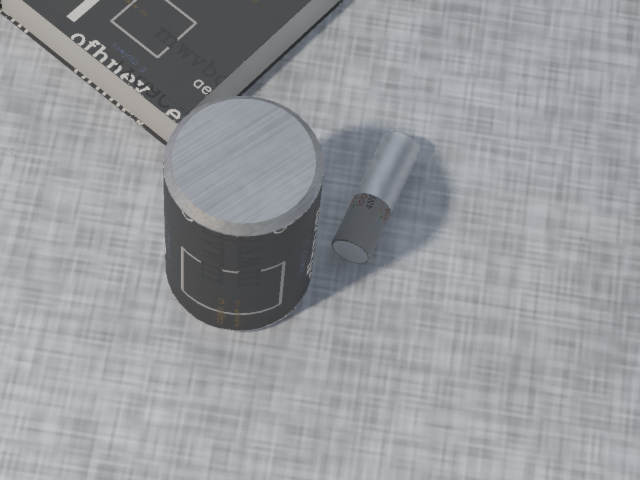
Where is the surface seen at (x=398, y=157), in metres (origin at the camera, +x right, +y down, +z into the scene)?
(0.040, -0.042, 1.002)

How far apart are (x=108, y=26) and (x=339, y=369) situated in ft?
0.713

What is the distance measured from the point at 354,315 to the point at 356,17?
0.592ft

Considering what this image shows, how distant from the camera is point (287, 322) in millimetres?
978

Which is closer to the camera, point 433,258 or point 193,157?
point 193,157

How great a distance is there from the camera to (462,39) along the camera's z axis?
3.489 ft

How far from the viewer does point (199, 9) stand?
1.023 m

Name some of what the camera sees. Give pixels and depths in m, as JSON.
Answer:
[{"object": "battery", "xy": [375, 197], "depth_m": 0.990}]

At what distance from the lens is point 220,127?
0.900 metres

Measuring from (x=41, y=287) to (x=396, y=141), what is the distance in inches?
7.72

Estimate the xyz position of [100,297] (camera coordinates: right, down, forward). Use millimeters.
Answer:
(-110, 29, 978)

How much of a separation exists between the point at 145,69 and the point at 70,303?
12.8cm

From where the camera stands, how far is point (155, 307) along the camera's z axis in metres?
0.977

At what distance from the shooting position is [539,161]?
1030 millimetres

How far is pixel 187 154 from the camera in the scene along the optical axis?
0.892m

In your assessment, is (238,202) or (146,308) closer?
(238,202)

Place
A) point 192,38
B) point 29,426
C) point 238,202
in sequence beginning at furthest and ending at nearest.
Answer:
point 192,38 > point 29,426 > point 238,202

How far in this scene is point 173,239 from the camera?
36.29 inches
